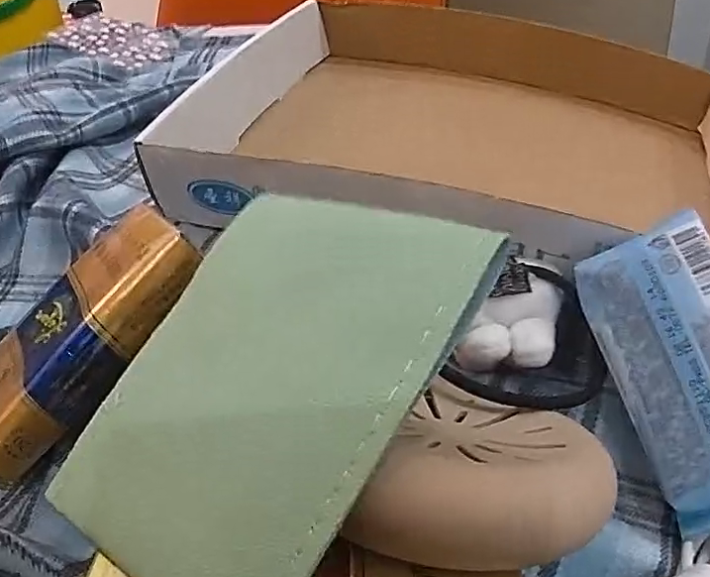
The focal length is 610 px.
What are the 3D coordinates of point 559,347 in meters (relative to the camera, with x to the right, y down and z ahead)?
(0.060, 0.015, 0.171)

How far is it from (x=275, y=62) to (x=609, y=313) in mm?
233

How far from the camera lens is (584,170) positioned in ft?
0.883

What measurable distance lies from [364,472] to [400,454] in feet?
0.041

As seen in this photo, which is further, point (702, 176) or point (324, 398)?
point (702, 176)

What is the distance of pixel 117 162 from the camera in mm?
306

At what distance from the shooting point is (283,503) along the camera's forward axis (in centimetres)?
9.8

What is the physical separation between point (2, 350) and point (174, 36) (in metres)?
0.343

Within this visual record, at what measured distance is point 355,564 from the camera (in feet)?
0.351

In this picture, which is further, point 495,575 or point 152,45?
point 152,45

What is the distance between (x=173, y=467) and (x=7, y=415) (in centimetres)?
6.6

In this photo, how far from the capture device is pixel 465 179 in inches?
10.31

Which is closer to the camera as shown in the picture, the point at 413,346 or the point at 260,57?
the point at 413,346

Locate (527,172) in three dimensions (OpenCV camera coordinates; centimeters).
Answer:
(7.7, -5.5, 26.7)

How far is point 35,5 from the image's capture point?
375 millimetres

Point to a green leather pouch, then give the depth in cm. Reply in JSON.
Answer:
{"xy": [272, 408], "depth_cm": 11.1}

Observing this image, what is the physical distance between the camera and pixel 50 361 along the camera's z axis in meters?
0.146

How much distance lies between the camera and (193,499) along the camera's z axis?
0.342ft
